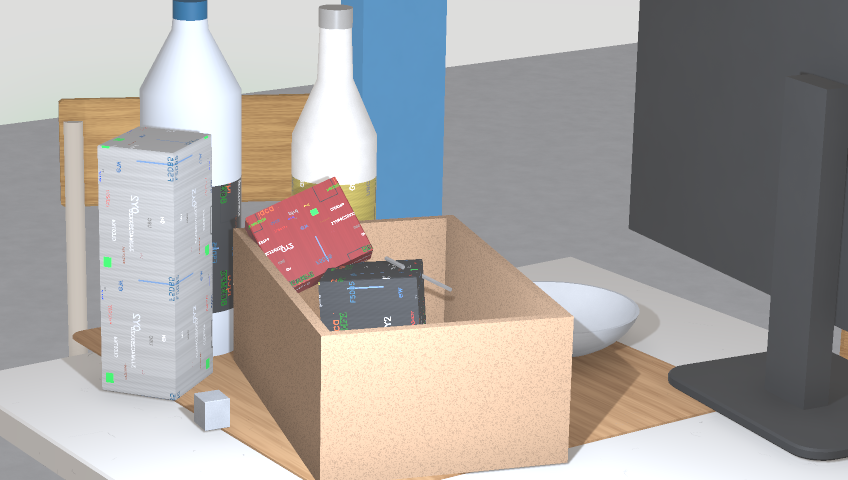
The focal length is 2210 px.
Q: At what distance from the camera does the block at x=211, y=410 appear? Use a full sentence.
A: The block at x=211, y=410 sits 178 centimetres from the camera.
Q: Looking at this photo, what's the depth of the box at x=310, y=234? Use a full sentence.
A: Along the camera's viewing axis, the box at x=310, y=234 is 187 centimetres out.
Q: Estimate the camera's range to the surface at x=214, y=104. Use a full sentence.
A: From where the picture was taken, the surface at x=214, y=104 is about 189 centimetres away.
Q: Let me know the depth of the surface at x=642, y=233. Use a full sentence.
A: The surface at x=642, y=233 is at a depth of 207 centimetres.
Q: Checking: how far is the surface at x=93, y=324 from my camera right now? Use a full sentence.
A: The surface at x=93, y=324 sits 490 centimetres from the camera.
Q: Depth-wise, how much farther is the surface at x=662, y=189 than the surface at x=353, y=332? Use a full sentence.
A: The surface at x=662, y=189 is farther from the camera than the surface at x=353, y=332 by 38 centimetres.
